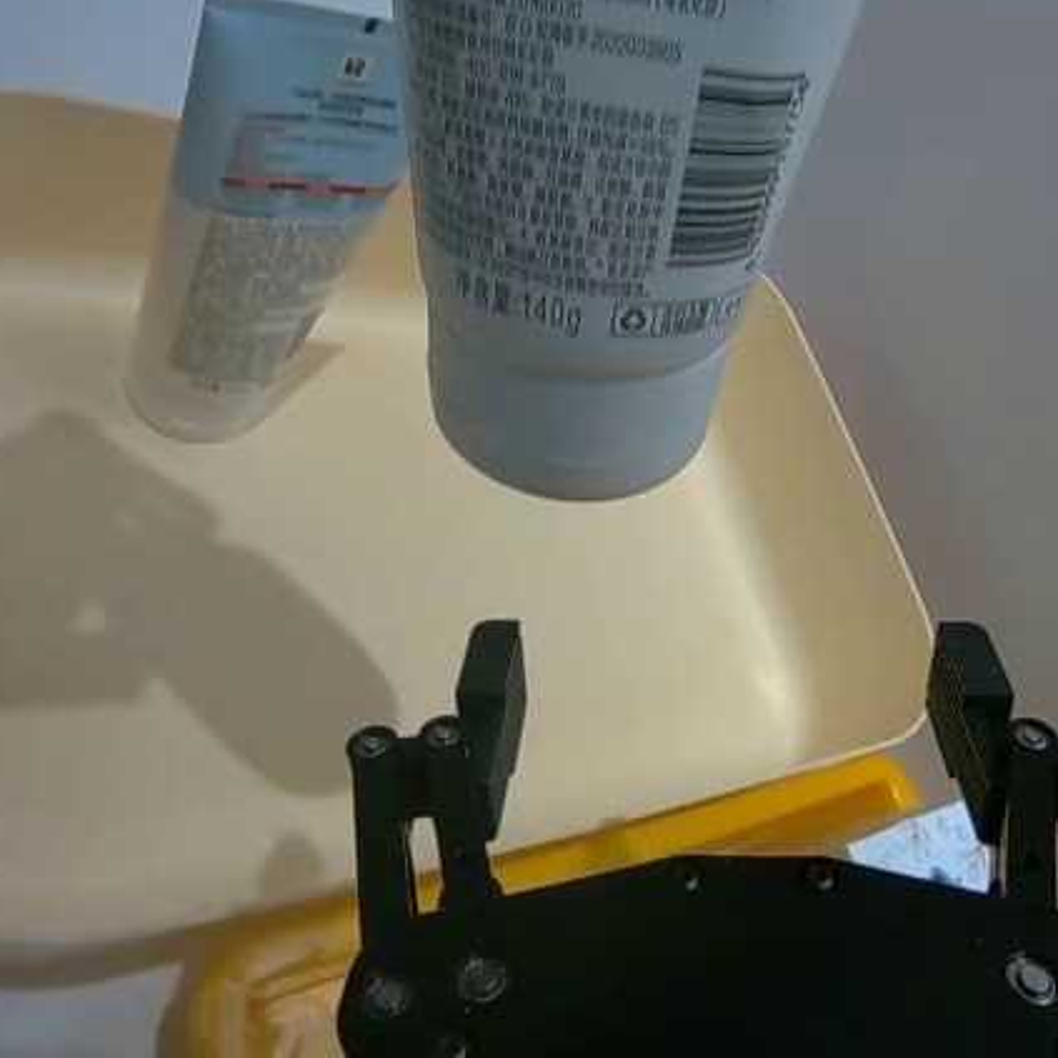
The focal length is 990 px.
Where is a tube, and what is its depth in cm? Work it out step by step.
Position in the image: (291, 163)
Opposite edges: (166, 204), (354, 245)
Size in the image = sqrt((354 - 166)^2 + (245 - 204)^2) = 192 px
Physical size ≈ 5.2 cm
Depth = focal length * physical size / size in the image = 990 * 5.2 / 192 = 26.8 cm
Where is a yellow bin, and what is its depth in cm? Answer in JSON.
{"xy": [268, 996], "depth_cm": 21.1}
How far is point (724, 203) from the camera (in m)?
0.120
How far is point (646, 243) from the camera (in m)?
0.121
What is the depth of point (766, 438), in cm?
46.4
